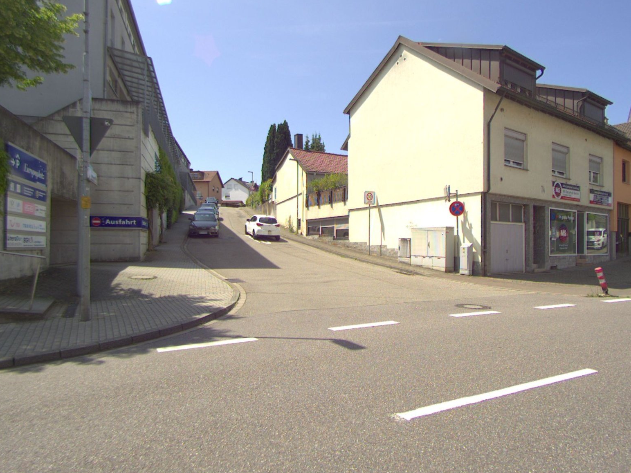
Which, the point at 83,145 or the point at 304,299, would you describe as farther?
the point at 304,299

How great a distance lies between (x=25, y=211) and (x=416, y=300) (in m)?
10.0

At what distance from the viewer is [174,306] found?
840 cm

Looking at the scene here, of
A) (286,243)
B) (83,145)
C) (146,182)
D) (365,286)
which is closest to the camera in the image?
(83,145)

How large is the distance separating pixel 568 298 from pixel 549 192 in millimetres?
9351

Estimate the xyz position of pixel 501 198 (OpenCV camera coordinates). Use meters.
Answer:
(7.66, -1.51, 16.82)

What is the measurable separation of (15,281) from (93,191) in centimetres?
657

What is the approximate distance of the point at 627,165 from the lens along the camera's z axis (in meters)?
25.2

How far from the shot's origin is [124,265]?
44.3 feet

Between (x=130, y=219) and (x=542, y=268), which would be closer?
(x=130, y=219)

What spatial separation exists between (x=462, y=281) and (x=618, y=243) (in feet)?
56.5

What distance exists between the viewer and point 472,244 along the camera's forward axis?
16027mm

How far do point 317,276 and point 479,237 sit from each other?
6.79 metres

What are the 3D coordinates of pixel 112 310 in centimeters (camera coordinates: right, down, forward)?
(-396, 139, 775)

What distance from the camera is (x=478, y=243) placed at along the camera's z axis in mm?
15838

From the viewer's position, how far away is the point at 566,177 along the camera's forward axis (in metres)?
20.1

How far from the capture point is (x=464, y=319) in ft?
25.9

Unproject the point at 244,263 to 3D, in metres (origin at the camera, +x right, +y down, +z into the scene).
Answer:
(-2.85, 1.03, 16.03)

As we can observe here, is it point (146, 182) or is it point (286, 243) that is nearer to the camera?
point (146, 182)

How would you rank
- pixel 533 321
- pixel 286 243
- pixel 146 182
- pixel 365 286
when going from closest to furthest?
pixel 533 321 < pixel 365 286 < pixel 146 182 < pixel 286 243

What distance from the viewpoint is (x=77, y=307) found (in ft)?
26.7

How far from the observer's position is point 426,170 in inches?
708

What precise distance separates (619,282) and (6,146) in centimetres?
1960
